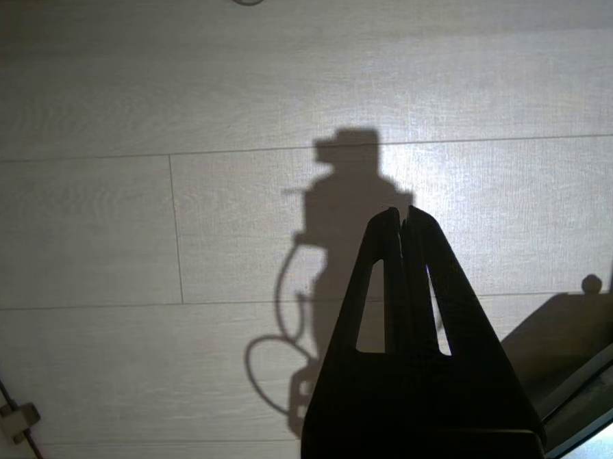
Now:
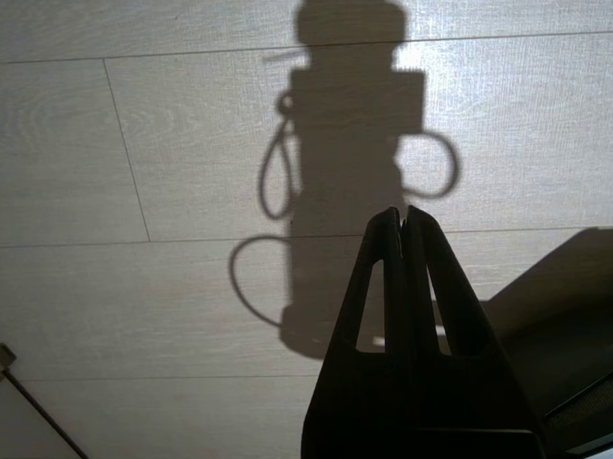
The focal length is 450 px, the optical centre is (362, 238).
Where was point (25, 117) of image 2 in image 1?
[100, 198]
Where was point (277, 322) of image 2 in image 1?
[288, 382]
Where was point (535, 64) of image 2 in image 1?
[500, 160]
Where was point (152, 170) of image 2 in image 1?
[194, 241]
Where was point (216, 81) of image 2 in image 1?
[254, 171]
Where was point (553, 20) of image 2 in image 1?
[511, 129]
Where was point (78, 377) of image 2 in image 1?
[94, 441]
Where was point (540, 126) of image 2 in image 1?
[509, 207]
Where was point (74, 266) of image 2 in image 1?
[114, 325]
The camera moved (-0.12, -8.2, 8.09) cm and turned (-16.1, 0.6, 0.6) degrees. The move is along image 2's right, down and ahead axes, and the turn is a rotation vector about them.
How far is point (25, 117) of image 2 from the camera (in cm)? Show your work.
Match in image 1: (100, 198)
Lens distortion: small
Corrected for the turn = (100, 198) rotated by (16.1, -0.6, -0.6) degrees = (75, 66)
Shift in y = 66 - 117 = -51 px
Pixels from centre = 66 - 238 = -172 px
Depth = (focal length × move down - pixels from centre × move ahead) / shift = (450 × (-8.2) - (-172) × 8.09) / (-51) = (-3690 - (-1391.48)) / (-51) = -2298.52 / (-51) = 45.1 cm
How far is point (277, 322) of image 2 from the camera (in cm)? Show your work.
Match in image 1: (288, 382)
Lens distortion: small
Corrected for the turn = (288, 382) rotated by (16.1, -0.6, -0.6) degrees = (288, 252)
Shift in y = 252 - 322 = -70 px
Pixels from centre = 252 - 238 = 14 px
Depth = (focal length × move down - pixels from centre × move ahead) / shift = (450 × (-8.2) - 14 × 8.09) / (-70) = (-3690 - 113.26) / (-70) = -3803.26 / (-70) = 54.3 cm
